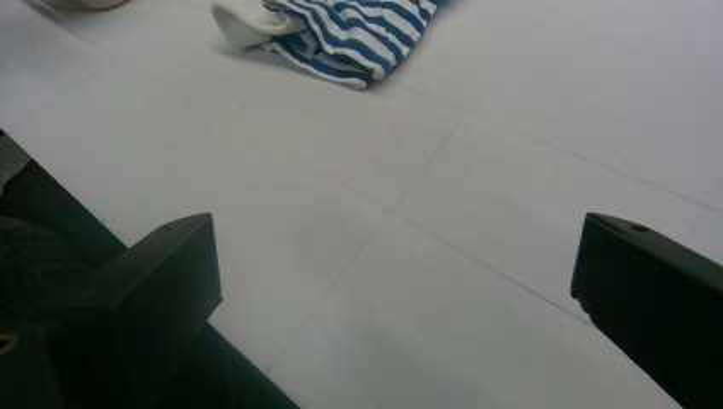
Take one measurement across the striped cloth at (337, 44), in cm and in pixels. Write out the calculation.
Actual size ≈ 12.2 cm
Endpoints: (263, 44), (413, 44)
Size in pixels = 413 − 263 = 150 px
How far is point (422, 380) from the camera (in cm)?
17.1
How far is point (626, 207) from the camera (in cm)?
20.2
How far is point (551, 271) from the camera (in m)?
0.189
